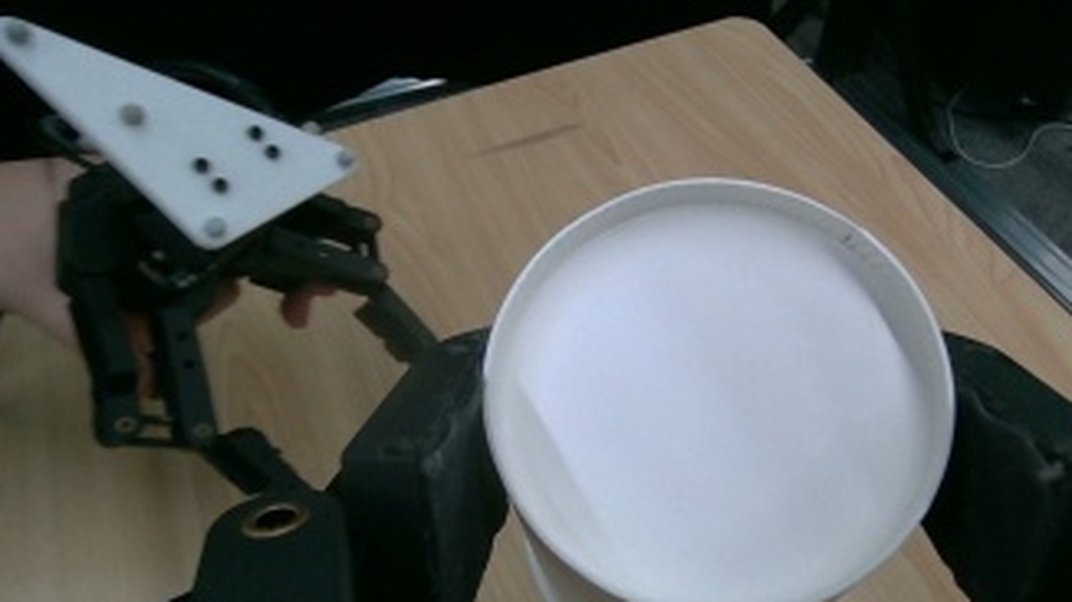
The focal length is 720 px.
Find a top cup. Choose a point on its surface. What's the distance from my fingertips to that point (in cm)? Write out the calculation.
Where the fingertips would meet: pixel (702, 383), depth ≈ 11.2 cm
Top cup: pixel (718, 393), depth ≈ 8.5 cm
Ahead = object depth - fingertip depth = 8.5 - 11.2 = -2.7 cm
Right of the fingertips ≈ 0.0 cm
Down from the fingertips ≈ 0.0 cm
Distance = √(ahead² + right² + down²) = √((-2.7)² + 0.0² + 0.0²) = 2.7 cm
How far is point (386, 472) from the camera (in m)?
0.067
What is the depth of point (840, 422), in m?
0.082
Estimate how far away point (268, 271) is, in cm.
28.0
